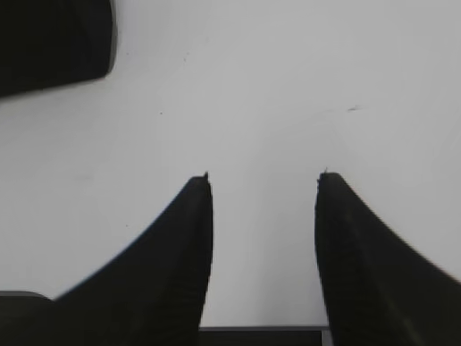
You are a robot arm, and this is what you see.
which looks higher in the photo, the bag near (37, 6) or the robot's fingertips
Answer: the bag near (37, 6)
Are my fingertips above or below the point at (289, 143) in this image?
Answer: below
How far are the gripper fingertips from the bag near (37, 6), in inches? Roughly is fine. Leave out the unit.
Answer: 12
